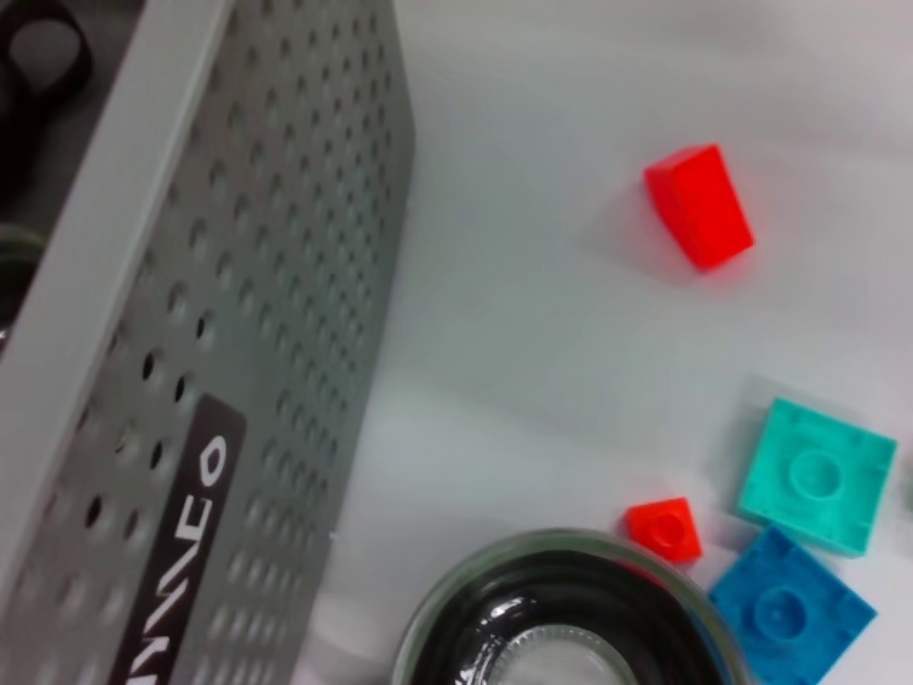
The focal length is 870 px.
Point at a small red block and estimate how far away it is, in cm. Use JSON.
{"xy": [661, 527], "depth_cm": 22.2}
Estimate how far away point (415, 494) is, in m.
0.239
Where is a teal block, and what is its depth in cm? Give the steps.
Pixel: (816, 481)
Opposite edges: (798, 533), (839, 420)
Size in the image = sqrt((839 - 798)^2 + (533 - 420)^2) = 120 px
Real size: about 3.2 cm
Depth = focal length * real size / size in the image = 870 * 3.2 / 120 = 23.2 cm
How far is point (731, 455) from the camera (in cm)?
23.5
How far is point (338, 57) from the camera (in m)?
0.177
